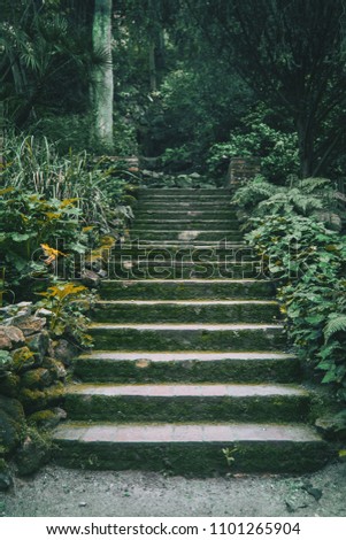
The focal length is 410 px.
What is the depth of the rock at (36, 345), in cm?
274.8
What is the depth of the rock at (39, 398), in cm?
269.9
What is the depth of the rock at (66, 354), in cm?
319.3
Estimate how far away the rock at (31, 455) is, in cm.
245.5
